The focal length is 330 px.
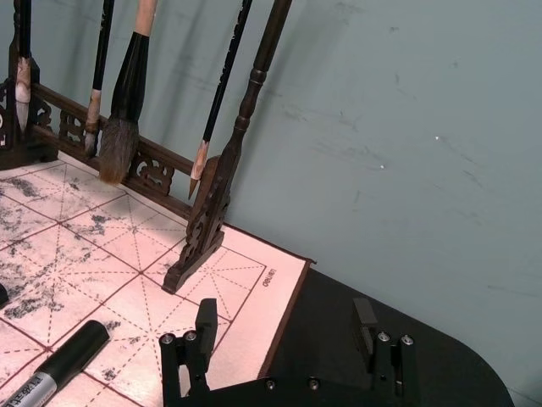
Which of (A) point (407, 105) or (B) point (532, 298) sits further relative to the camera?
(B) point (532, 298)

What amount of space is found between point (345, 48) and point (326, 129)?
0.280 feet

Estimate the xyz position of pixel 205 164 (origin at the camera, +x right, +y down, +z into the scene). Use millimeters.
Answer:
(-58, -35, 304)

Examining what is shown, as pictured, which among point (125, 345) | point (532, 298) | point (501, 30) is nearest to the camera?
point (125, 345)

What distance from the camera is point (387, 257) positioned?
409 millimetres

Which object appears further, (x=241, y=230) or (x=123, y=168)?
(x=241, y=230)

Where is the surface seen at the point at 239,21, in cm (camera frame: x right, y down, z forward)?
(-2.2, -13.6, 24.7)

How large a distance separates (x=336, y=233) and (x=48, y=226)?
0.32 meters

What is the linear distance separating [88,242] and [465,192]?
396mm

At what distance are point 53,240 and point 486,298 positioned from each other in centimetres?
47.3

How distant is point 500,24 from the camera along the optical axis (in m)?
0.30

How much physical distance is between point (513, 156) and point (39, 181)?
1.691ft

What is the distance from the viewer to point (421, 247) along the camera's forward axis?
39.3 cm

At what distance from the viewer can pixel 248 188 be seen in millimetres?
431

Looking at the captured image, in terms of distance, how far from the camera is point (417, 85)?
339mm

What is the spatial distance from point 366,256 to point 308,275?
7.8cm

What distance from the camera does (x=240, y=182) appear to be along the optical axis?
43.2 cm

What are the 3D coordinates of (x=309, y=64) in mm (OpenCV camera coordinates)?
(44, -152, 362)

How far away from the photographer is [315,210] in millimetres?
416

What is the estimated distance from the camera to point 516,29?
11.89 inches

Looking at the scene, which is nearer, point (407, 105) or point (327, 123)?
point (407, 105)

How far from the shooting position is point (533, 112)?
0.32 metres

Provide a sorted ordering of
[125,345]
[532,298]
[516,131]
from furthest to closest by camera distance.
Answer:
[532,298] > [516,131] > [125,345]
